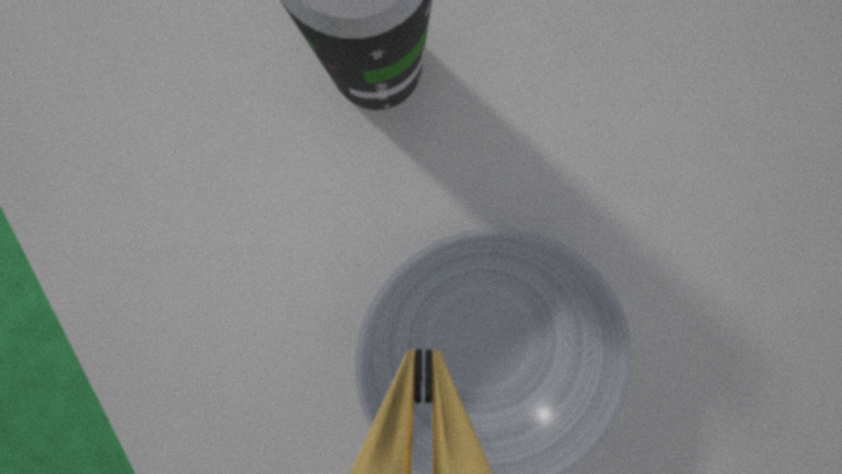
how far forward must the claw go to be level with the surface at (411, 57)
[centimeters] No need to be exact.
10 centimeters.

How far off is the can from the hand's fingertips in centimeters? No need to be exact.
10 centimeters.

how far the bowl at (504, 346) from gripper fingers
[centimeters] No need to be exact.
15 centimeters.

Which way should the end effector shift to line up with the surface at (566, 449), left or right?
Right.

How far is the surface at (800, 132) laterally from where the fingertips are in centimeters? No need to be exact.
23 centimeters to the right.

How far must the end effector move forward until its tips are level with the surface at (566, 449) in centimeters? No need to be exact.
3 centimeters.

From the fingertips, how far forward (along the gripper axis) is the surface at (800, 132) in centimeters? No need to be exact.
17 centimeters.

